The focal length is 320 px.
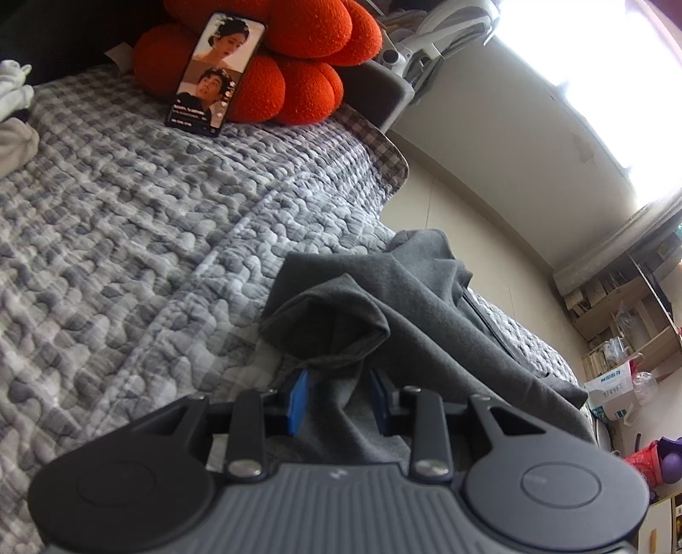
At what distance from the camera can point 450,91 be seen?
1.538 metres

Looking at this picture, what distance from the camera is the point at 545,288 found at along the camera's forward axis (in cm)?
184.1

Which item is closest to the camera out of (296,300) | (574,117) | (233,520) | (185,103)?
(233,520)

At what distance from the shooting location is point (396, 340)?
16.7 centimetres

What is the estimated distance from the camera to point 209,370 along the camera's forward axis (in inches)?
6.10

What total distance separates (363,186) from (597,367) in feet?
6.141

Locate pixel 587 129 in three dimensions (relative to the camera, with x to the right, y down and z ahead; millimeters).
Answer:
(1583, -1083, 1332)

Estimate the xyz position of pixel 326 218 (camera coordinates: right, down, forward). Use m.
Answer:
(-0.010, -0.073, 0.281)

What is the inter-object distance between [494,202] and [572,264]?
2.445 feet

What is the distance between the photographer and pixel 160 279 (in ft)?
0.604

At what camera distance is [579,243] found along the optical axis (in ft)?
5.835

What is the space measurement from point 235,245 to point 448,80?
6.414 feet

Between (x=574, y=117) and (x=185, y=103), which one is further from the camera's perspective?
(x=574, y=117)

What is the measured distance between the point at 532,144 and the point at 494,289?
1.073 m

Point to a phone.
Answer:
(215,72)

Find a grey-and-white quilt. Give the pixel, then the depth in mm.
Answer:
(141, 255), 185 mm

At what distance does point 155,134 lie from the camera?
10.11 inches

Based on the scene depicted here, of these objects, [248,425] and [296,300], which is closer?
[248,425]

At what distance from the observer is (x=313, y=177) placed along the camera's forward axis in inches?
13.96
